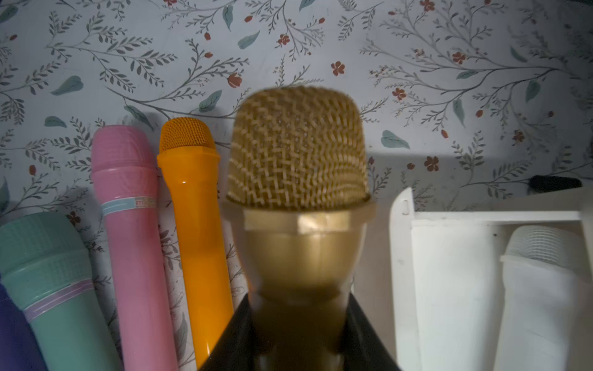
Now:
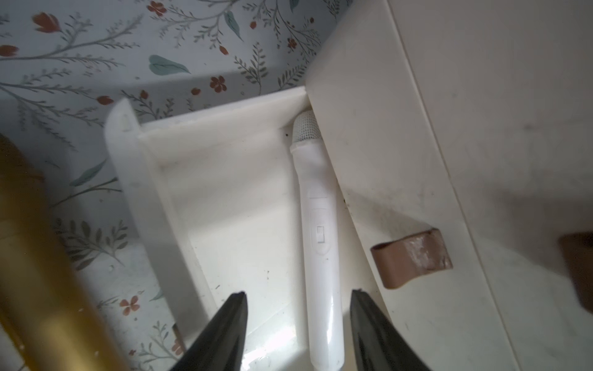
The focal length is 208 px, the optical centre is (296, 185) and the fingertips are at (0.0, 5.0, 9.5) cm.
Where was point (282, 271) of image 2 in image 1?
out of view
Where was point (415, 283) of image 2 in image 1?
out of view
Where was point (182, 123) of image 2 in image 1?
[447, 220]
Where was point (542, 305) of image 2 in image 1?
out of view
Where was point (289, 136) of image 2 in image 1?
[500, 238]
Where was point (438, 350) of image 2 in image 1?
out of view
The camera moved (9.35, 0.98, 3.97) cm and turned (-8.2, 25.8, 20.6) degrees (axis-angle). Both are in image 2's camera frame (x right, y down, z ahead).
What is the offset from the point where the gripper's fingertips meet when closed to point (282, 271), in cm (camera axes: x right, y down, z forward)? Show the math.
Same point in image 1: out of view, so can't triangulate
Depth ≈ 21.0 cm
Right of the camera ≈ -1.4 cm
Down from the camera ≈ 8.1 cm
Offset = (right, down, depth) - fingertips = (-1.4, 8.1, 21.0) - (0.0, 5.0, 9.5) = (-1.4, 3.1, 11.5) cm
Between the fingers? no
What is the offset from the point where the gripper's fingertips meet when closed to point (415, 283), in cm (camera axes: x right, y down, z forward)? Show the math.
Same point in image 1: out of view, so can't triangulate
Depth ≈ 12.7 cm
Right of the camera ≈ 7.3 cm
Down from the camera ≈ 5.6 cm
Offset = (right, down, depth) - fingertips = (7.3, 5.6, 12.7) - (0.0, 5.0, 9.5) = (7.3, 0.6, 3.2) cm
Between the fingers? no
